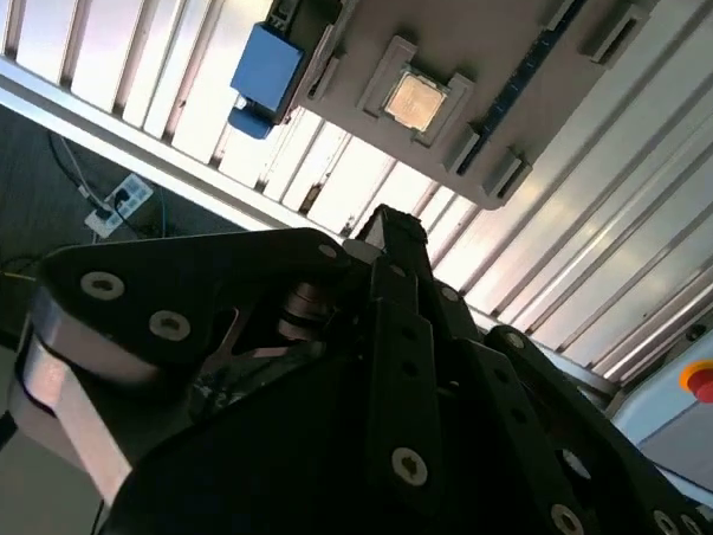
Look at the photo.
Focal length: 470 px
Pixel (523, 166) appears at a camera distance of 332 mm.
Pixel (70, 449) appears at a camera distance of 84 mm.
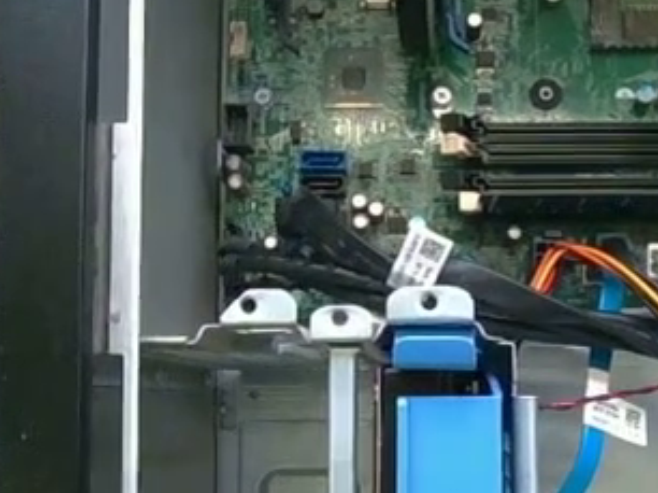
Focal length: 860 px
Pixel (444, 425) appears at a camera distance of 165 mm.
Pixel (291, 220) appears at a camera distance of 285 mm.
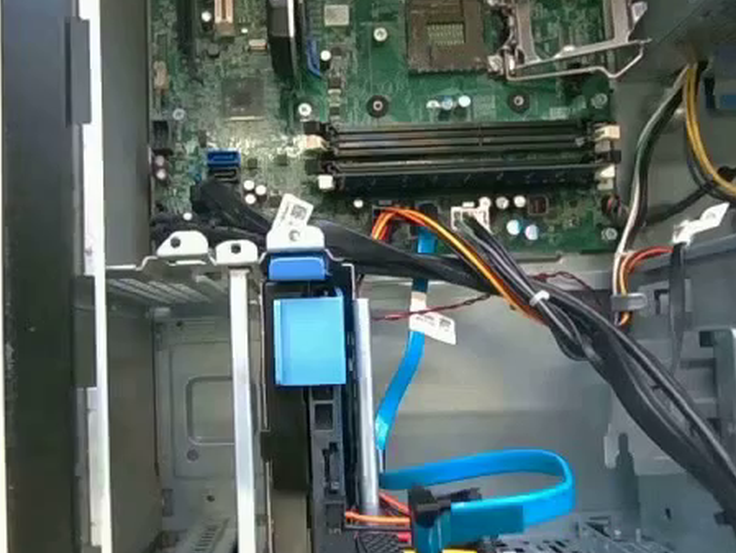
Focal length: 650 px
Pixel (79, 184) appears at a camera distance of 181 mm.
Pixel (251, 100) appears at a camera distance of 345 mm.
